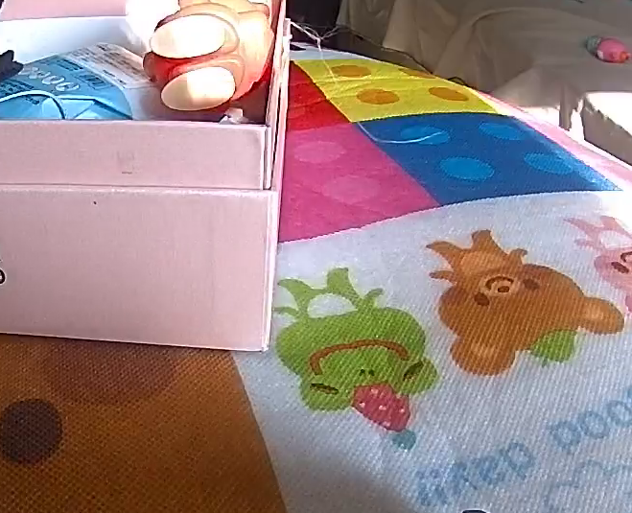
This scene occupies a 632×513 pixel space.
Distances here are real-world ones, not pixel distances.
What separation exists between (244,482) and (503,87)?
37.34 inches

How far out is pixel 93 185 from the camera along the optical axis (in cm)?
17.3

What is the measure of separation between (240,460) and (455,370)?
0.068 m

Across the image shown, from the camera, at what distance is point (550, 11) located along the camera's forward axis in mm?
1129

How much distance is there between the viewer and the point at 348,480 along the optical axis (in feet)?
0.538

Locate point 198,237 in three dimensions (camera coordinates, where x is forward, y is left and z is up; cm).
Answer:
(18.0, 2.9, 0.5)

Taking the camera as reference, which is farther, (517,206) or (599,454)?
(517,206)

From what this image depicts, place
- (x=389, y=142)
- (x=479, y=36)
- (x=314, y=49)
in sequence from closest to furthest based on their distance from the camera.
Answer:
1. (x=389, y=142)
2. (x=314, y=49)
3. (x=479, y=36)

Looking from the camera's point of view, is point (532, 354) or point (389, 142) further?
point (389, 142)

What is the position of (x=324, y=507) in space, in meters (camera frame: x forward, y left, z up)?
(0.156, -0.003, -0.057)

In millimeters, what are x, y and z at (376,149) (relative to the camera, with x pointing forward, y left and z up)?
(319, -28, 48)

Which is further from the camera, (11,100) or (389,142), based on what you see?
(389,142)

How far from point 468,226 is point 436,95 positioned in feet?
0.488

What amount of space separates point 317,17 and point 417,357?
204.3cm

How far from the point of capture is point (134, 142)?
16.8 centimetres

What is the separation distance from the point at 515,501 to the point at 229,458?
70 mm

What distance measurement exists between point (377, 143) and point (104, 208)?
0.174 meters

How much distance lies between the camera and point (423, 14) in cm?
136.3

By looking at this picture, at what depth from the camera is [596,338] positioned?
207 mm

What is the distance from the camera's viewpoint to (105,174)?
0.172m

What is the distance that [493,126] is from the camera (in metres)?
0.354

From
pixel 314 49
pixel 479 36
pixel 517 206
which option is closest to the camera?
pixel 517 206

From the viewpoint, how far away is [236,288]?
188 millimetres
